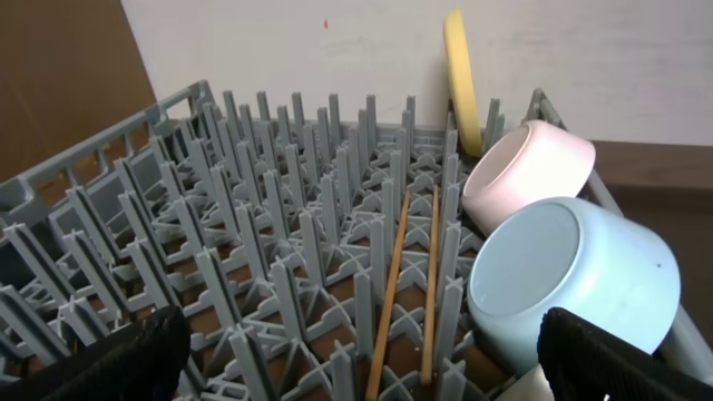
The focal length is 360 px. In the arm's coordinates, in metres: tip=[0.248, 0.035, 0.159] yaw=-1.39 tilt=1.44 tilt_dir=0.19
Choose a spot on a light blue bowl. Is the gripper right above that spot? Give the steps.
Light blue bowl: pixel (568, 256)
Spot straight below the gripper: below the image
Gap right in the image: about 0.110 m
Gap up in the image: about 0.083 m
Image right, in the arm's axes = (cos(yaw), sin(yaw)) = (cos(-1.39), sin(-1.39)) = (0.180, -0.984)
Image up, in the arm's axes = (-sin(yaw), cos(yaw)) = (0.984, 0.180)
Move = gap right * image right + gap up * image up = 0.110 * (0.180, -0.984) + 0.083 * (0.984, 0.180) = (0.101, -0.093) m
Goal = tip + move = (0.248, 0.035) + (0.101, -0.093) = (0.349, -0.058) m
Distance to move = sqrt(0.101^2 + (-0.093)^2) = 0.137 m
Lined up (within 0.02 m)? 0.137 >= 0.02, so no
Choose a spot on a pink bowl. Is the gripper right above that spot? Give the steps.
Pink bowl: pixel (536, 166)
Spot straight below the gripper: below the image
Gap right in the image: about 0.132 m
Gap up in the image: about 0.181 m
Image right, in the arm's axes = (cos(yaw), sin(yaw)) = (cos(-1.39), sin(-1.39)) = (0.180, -0.984)
Image up, in the arm's axes = (-sin(yaw), cos(yaw)) = (0.984, 0.180)
Move = gap right * image right + gap up * image up = 0.132 * (0.180, -0.984) + 0.181 * (0.984, 0.180) = (0.202, -0.097) m
Goal = tip + move = (0.248, 0.035) + (0.202, -0.097) = (0.450, -0.062) m
Distance to move = sqrt(0.202^2 + (-0.097)^2) = 0.224 m
Lined up (within 0.02 m)? 0.224 >= 0.02, so no
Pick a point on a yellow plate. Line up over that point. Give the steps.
Yellow plate: pixel (453, 31)
Spot straight below the gripper: below the image
Gap right in the image: about 0.103 m
Gap up in the image: about 0.368 m
Image right, in the arm's axes = (cos(yaw), sin(yaw)) = (cos(-1.39), sin(-1.39)) = (0.180, -0.984)
Image up, in the arm's axes = (-sin(yaw), cos(yaw)) = (0.984, 0.180)
Move = gap right * image right + gap up * image up = 0.103 * (0.180, -0.984) + 0.368 * (0.984, 0.180) = (0.381, -0.035) m
Goal = tip + move = (0.248, 0.035) + (0.381, -0.035) = (0.629, 0.000) m
Distance to move = sqrt(0.381^2 + (-0.035)^2) = 0.383 m
Lined up to begin with (within 0.02 m)? 0.383 >= 0.02, so no
